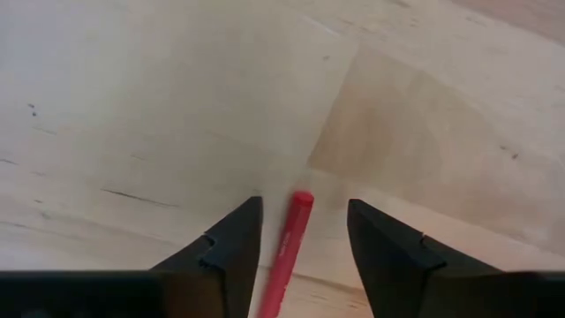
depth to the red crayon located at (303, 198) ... 10.5 cm
